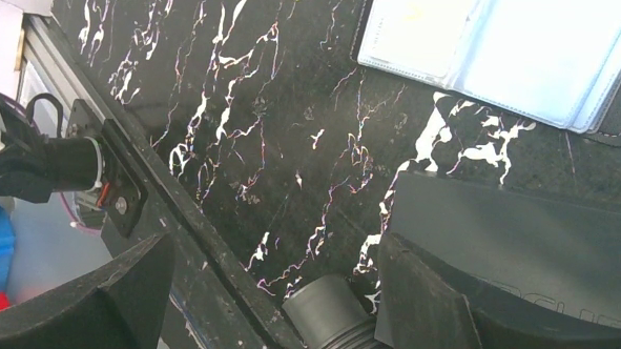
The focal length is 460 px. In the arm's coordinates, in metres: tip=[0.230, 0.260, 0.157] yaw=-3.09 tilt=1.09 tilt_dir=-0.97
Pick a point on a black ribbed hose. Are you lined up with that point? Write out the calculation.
Black ribbed hose: at (334, 325)
Spot straight below the gripper: (436, 217)
Error right in the picture ≈ -0.061 m
Error up in the picture ≈ -0.067 m
Picture right, in the arm's axes = (cos(yaw), sin(yaw)) = (cos(-3.09), sin(-3.09)) = (-0.999, -0.052)
Picture up, in the arm's axes = (-sin(yaw), cos(yaw)) = (0.052, -0.999)
Move = error right × picture right + error up × picture up = -0.061 × (-0.999, -0.052) + (-0.067) × (0.052, -0.999) = (0.057, 0.070) m
Target = tip + move = (0.230, 0.260) + (0.057, 0.070) = (0.287, 0.330) m
Distance to move = √(0.057² + 0.070²) = 0.090 m
Lined up (within 0.02 m)? 0.090 ≥ 0.02, so no
